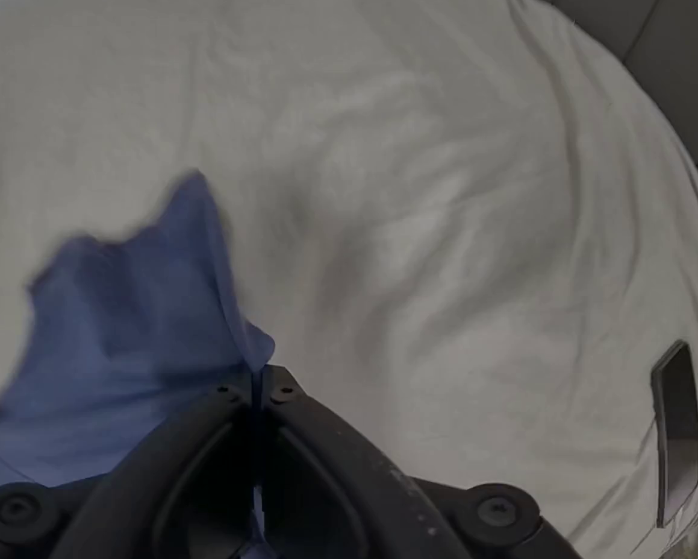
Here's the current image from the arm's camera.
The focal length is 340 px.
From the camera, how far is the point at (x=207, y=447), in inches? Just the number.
2.7

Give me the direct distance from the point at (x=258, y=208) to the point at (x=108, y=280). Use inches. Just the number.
3.8

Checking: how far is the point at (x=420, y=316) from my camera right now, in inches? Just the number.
7.5

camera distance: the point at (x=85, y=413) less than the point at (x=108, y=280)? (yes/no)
yes

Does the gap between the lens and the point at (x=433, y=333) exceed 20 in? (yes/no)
no

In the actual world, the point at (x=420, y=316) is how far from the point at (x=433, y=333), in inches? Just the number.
0.5

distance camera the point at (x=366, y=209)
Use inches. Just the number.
8.0

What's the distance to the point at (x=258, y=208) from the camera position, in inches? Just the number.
7.5

